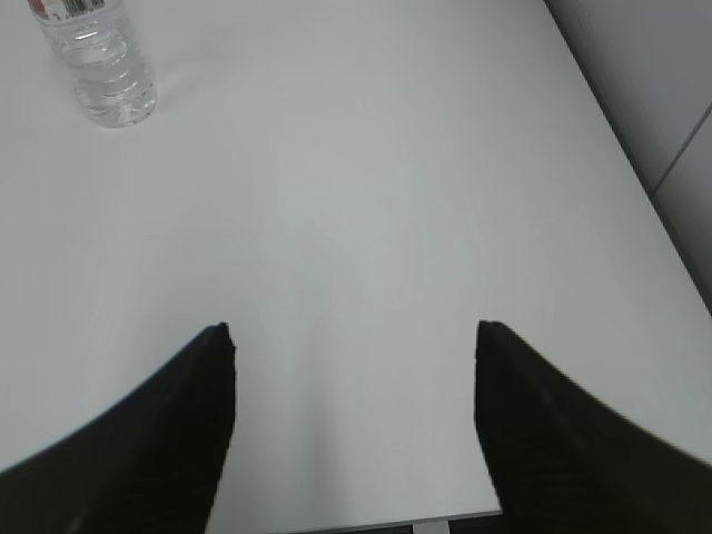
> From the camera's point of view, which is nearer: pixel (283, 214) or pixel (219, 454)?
Pixel (219, 454)
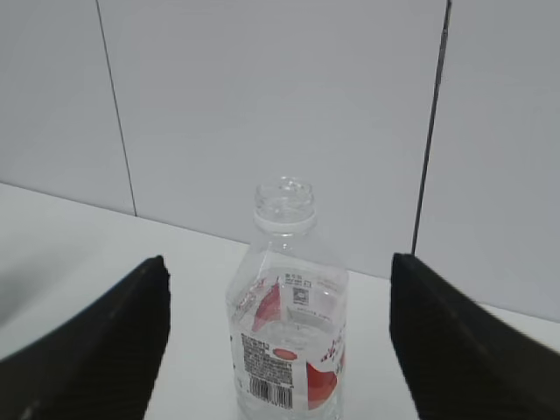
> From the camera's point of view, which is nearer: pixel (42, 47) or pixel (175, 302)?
Pixel (175, 302)
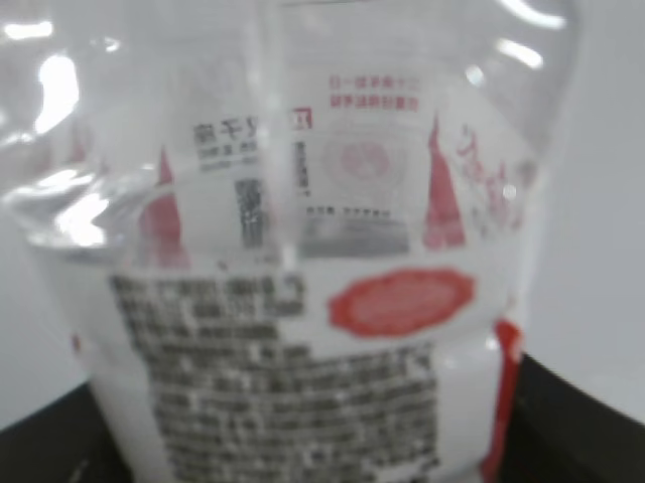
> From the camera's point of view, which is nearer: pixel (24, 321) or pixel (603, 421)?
Pixel (603, 421)
